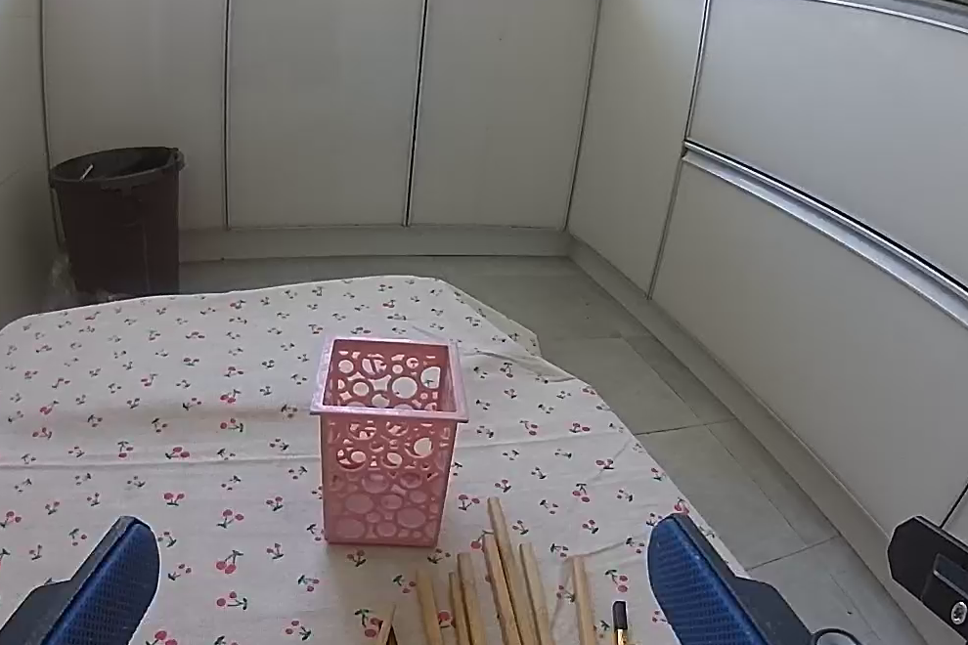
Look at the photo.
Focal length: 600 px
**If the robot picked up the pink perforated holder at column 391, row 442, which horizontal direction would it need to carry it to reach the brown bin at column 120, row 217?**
left

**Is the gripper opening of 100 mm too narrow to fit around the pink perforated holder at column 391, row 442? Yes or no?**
No

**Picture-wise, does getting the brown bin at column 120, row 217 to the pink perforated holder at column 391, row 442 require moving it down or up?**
down

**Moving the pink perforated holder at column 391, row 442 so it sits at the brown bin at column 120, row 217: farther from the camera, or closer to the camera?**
farther

